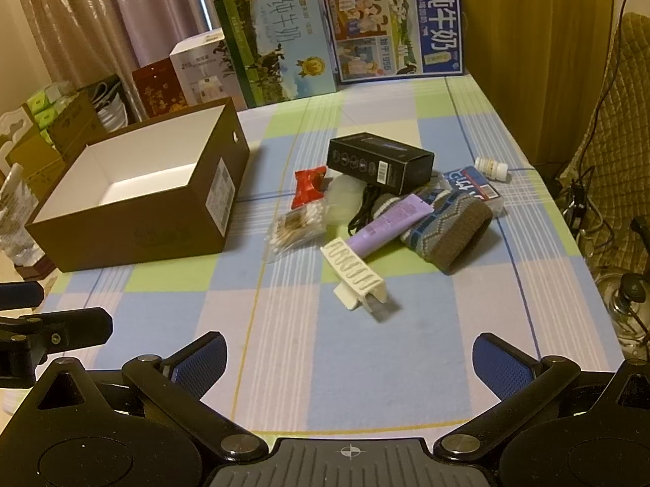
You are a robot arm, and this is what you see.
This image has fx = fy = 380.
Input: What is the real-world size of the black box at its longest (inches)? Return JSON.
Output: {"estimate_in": 5.8}
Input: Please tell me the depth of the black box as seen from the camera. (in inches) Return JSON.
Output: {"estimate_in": 18.2}
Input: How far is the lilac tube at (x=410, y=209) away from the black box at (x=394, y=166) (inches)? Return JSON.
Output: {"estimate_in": 2.5}
